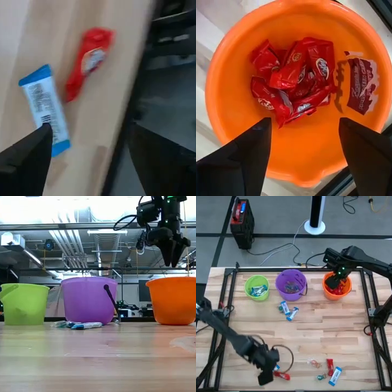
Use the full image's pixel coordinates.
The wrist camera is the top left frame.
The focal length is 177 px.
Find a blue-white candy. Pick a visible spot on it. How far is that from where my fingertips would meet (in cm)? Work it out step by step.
Where the fingertips would meet: pixel (90, 130), depth ≈ 11.0 cm
Blue-white candy: pixel (44, 117), depth ≈ 18.3 cm
Ahead = object depth - fingertip depth = 18.3 - 11.0 = 7.3 cm
Right of the fingertips ≈ -4.1 cm
Down from the fingertips ≈ 0.0 cm
Total distance = √(ahead² + right² + down²) = √(7.3² + (-4.1)² + 0.0²) = 8.4 cm
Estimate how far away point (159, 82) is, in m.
0.240
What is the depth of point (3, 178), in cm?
4.8
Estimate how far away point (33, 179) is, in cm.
7.2
